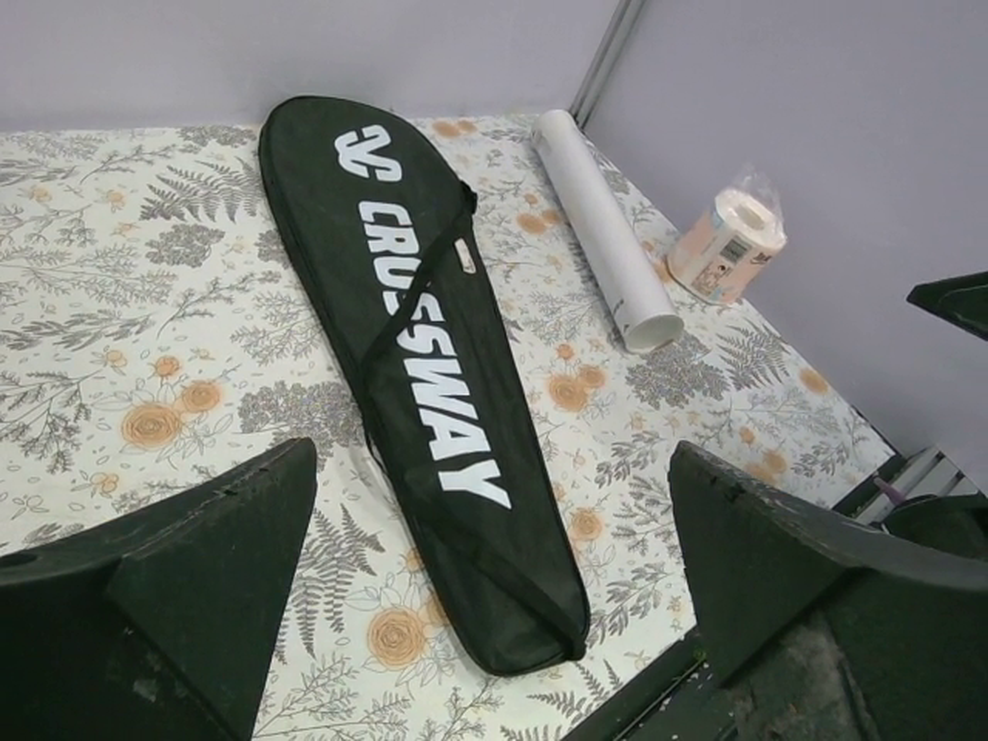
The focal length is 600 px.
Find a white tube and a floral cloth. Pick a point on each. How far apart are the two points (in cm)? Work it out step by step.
White tube: pixel (639, 304), depth ≈ 64.5 cm
Floral cloth: pixel (165, 354), depth ≈ 48.3 cm
Gap across the image ≈ 42.5 cm
Depth gap = 64.5 - 48.3 = 16.2 cm
Total distance = √(gap across the image² + depth gap²) = √(42.5² + 16.2²) = 45.5 cm
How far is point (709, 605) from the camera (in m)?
0.12
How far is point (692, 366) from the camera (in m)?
0.70
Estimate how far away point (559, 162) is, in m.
0.79
